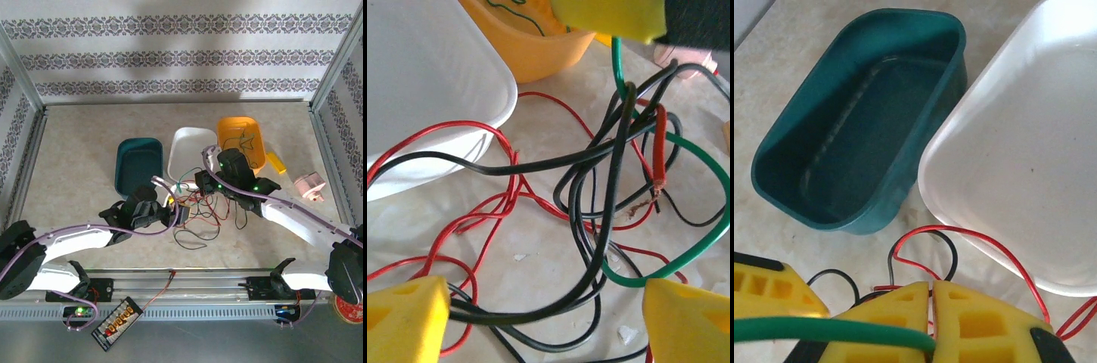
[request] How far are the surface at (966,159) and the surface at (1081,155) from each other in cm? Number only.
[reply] 10.1
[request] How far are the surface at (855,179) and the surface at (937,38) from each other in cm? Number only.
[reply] 17.9
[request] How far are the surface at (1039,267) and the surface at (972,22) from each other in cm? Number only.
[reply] 30.4
